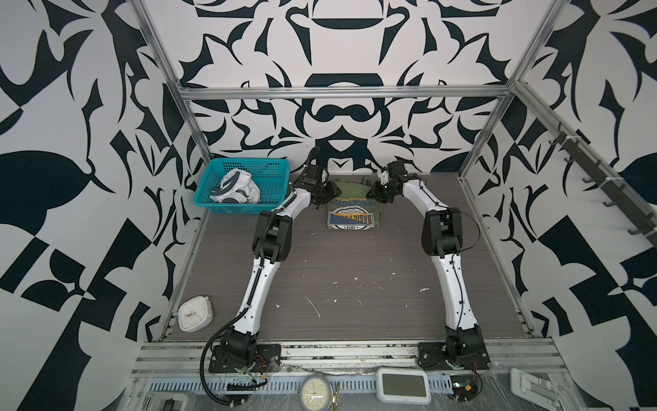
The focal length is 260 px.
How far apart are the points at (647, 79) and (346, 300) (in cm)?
91.3
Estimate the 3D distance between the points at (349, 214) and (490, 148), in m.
0.657
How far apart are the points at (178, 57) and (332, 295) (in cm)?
95.8
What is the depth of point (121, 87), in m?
0.711
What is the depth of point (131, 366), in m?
0.737
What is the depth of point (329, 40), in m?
0.837
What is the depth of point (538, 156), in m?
0.834
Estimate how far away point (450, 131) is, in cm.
110.8
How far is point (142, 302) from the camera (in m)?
0.789
